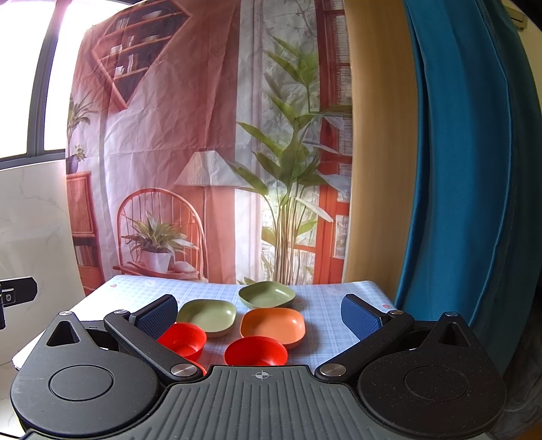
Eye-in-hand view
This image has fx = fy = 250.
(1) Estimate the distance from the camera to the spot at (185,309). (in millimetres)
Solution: Around 642 mm
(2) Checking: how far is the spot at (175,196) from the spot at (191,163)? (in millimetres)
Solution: Around 135 mm
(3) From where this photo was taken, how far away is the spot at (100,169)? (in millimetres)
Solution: Around 925 mm
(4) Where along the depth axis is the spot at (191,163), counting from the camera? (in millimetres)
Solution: Around 863 mm
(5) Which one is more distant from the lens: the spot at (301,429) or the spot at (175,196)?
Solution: The spot at (175,196)
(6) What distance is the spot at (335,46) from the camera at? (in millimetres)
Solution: Around 685 mm
